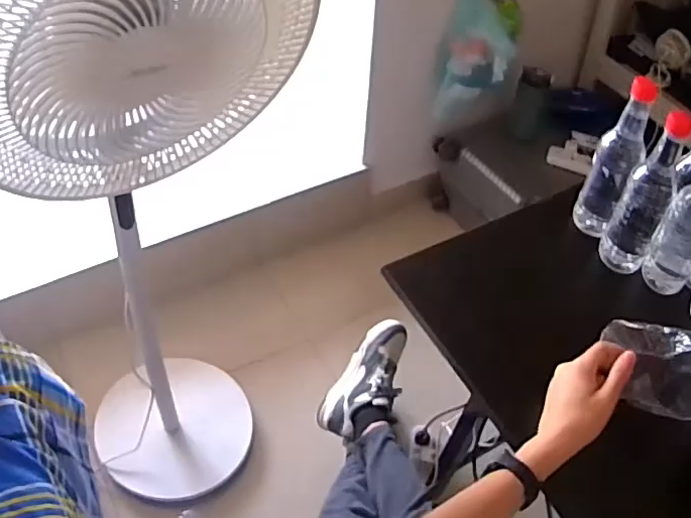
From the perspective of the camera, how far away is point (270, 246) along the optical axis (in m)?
1.682

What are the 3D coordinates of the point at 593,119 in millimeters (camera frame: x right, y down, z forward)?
(777, -420, 1787)

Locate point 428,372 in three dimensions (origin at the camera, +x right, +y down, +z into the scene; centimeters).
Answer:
(17.7, 23.9, 129.7)

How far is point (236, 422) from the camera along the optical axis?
1326mm

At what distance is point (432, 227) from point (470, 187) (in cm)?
26.0

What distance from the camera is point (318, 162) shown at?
1.682 metres

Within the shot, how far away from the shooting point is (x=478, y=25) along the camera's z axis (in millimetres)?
1457

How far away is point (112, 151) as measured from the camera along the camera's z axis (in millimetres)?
606

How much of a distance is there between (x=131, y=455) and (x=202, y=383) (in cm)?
23.7

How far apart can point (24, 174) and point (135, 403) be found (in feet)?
2.536

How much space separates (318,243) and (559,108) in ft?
2.676

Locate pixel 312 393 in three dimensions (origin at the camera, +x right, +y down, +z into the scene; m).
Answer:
(-0.074, 0.320, 1.450)

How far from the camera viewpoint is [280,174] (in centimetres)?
166.5

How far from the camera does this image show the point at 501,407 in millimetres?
655

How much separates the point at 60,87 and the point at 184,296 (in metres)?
1.131

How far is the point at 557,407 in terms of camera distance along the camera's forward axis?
1.914 ft

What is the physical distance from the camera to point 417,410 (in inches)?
51.95
